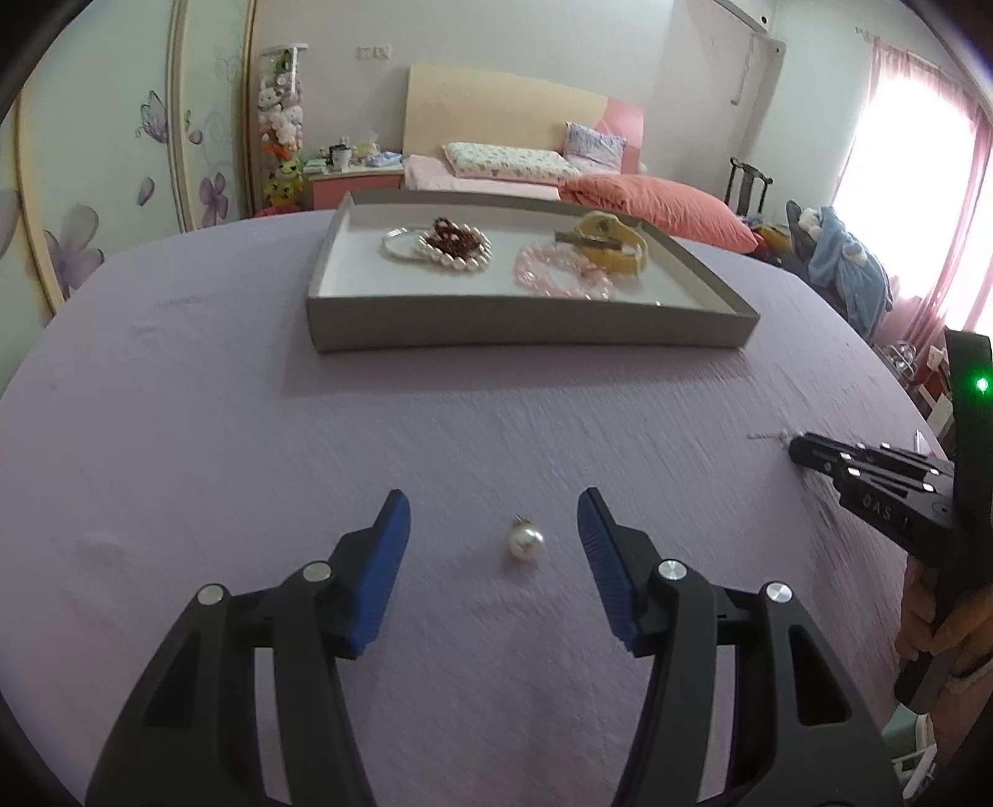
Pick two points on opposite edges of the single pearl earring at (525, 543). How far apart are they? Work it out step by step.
Real size ≈ 1.5 cm
Edges: (520, 561), (532, 522)
Size in the image = √((532 - 520)² + (561 - 522)²) = 41 px
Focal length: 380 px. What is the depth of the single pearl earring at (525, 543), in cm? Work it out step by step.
Distance from the camera = focal length × real size / size in the image = 380 × 1.5 / 41 = 13.9 cm
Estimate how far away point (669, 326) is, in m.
0.23
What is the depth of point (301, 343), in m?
0.20
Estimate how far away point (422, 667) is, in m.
0.10
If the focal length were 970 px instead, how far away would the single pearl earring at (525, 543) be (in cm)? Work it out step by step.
Distance from the camera = focal length × real size / size in the image = 970 × 1.5 / 41 = 35.5 cm
